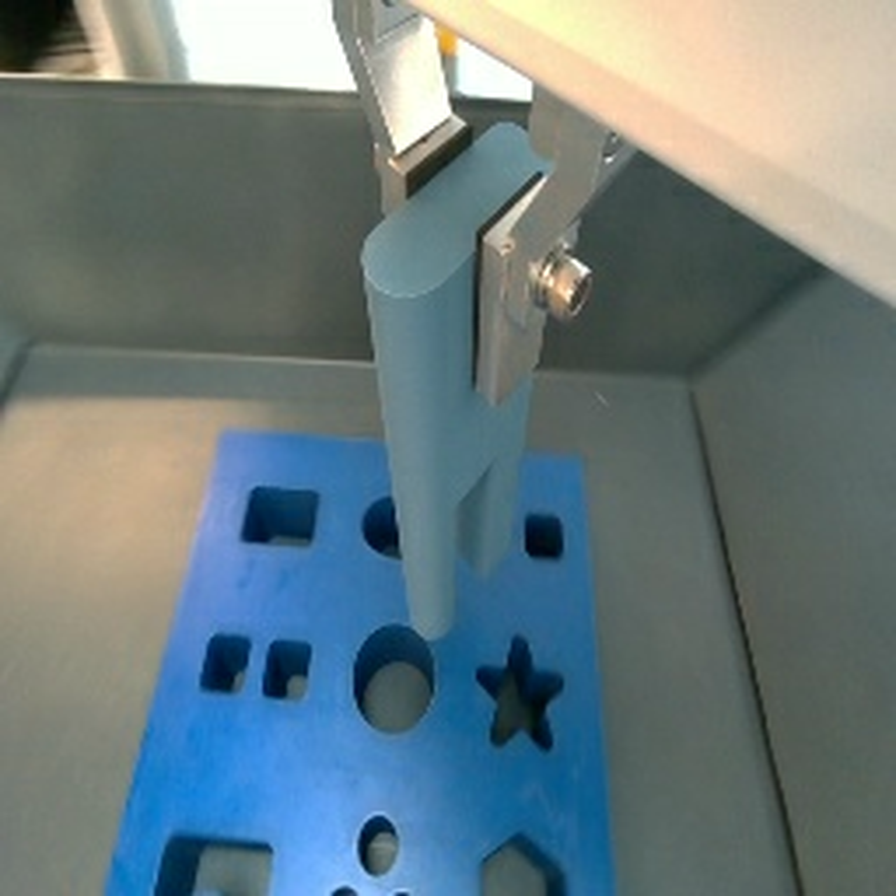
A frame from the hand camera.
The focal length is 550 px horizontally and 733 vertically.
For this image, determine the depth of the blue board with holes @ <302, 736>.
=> 10.6 in
